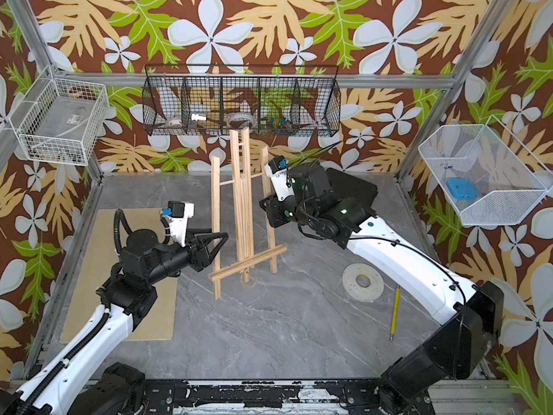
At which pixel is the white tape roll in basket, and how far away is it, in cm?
(241, 119), 100.0 cm
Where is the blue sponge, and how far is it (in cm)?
(462, 189), 82.9 cm
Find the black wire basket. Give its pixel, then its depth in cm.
(185, 99), 98.3 cm
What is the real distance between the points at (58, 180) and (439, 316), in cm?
103.3
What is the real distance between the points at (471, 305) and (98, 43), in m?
1.029
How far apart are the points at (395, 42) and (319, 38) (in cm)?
21.4
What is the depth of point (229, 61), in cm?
92.0
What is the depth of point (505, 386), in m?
0.787
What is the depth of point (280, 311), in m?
0.898
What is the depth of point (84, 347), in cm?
48.0
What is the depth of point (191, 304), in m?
0.910
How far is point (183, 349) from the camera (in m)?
0.835
